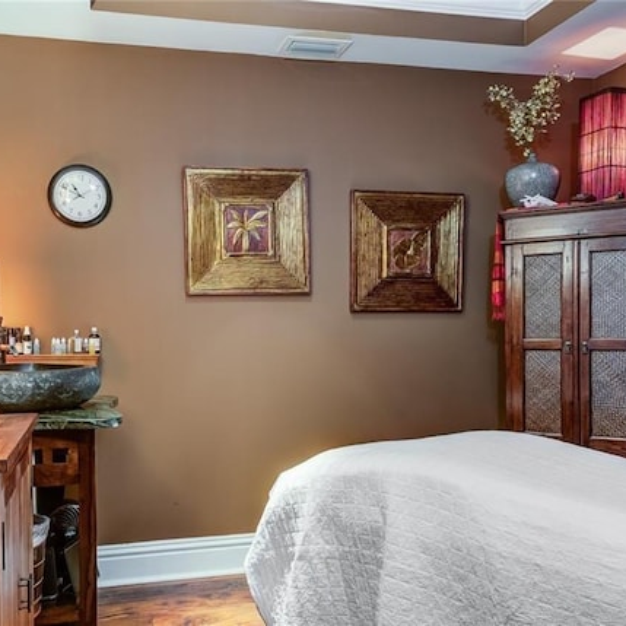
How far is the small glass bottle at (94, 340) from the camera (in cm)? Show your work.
Edges: (94, 326), (94, 354)
Physical size ≈ 13.2 cm
Size in the image = 354 - 326 = 28 px
Focal length ≈ 620 px
Distance from the camera = focal length · physical size / size in the image = 620 · 13.2 / 28 = 292.3 cm
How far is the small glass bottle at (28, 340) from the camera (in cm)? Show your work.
Edges: (26, 325), (28, 354)
Physical size ≈ 13.2 cm
Size in the image = √((28 - 26)² + (354 - 325)²) = 29 px
Distance from the camera = focal length · physical size / size in the image = 620 · 13.2 / 29 = 282.2 cm
